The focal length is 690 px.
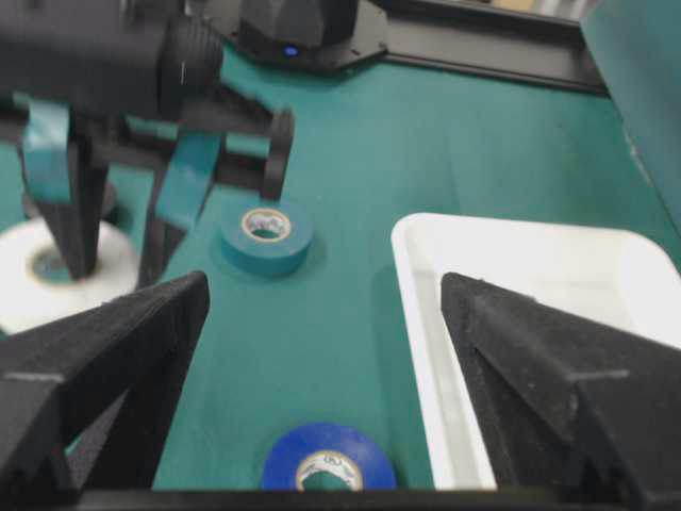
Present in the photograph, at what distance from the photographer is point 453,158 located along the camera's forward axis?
2.110ft

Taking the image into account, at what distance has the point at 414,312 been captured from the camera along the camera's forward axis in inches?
17.37

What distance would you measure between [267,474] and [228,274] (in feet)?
0.541

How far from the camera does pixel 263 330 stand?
0.453m

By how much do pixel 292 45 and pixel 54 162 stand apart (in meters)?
0.459

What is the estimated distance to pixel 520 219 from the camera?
59.2 centimetres

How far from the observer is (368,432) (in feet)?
1.342

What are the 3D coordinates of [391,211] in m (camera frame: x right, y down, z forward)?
(0.043, -0.042, 0.568)

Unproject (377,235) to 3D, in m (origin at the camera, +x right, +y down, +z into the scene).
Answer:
(0.030, -0.021, 0.543)

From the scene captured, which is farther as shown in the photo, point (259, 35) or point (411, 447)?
point (259, 35)

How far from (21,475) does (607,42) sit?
30.86 inches

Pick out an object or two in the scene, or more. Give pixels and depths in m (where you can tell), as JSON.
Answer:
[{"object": "blue tape", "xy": [328, 457], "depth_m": 0.376}, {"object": "white case", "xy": [511, 267], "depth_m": 0.531}, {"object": "white tape", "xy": [39, 281]}]

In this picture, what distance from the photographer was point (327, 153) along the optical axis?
2.008 feet

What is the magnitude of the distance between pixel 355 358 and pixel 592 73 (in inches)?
21.54

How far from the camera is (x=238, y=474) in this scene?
0.377 meters

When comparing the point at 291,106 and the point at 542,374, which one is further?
the point at 291,106

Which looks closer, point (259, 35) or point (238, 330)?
point (238, 330)

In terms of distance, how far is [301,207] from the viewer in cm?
55.2
